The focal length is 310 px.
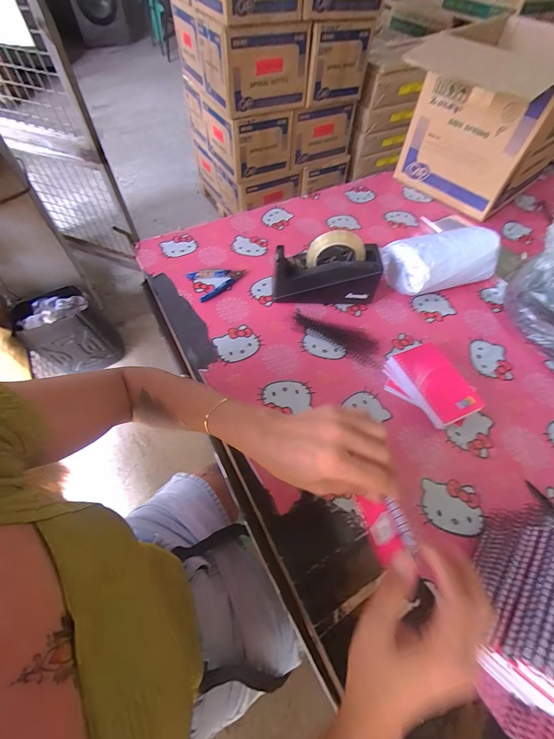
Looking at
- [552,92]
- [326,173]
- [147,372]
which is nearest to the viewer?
[147,372]

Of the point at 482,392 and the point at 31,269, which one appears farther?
the point at 31,269

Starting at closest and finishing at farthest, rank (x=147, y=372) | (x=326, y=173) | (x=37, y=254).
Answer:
(x=147, y=372) → (x=37, y=254) → (x=326, y=173)

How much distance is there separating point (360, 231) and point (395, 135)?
185.8 cm

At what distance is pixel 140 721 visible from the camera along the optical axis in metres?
0.203

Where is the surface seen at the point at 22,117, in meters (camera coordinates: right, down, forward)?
(-1.254, -1.241, 1.533)

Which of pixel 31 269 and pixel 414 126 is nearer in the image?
pixel 414 126

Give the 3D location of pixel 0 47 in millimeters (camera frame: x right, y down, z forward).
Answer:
(-1106, -1287, 1244)

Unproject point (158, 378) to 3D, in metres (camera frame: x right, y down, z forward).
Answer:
(-0.148, 0.011, 0.389)

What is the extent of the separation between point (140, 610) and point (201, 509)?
349 mm

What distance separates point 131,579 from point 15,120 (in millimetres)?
2164

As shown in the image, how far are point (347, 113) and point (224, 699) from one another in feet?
8.493

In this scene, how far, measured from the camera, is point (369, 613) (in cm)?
23.7

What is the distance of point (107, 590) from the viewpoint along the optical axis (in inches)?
9.36

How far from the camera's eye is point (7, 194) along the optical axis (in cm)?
109.6

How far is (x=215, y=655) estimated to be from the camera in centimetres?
41.0

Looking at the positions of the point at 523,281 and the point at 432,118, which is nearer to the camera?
the point at 523,281

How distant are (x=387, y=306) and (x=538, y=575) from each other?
1.564 feet

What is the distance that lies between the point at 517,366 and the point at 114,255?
2.161 meters

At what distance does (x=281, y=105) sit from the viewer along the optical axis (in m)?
1.678

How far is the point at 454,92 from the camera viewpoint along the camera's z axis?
2.369 ft

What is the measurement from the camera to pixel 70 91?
125.3cm

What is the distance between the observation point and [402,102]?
190.3 centimetres
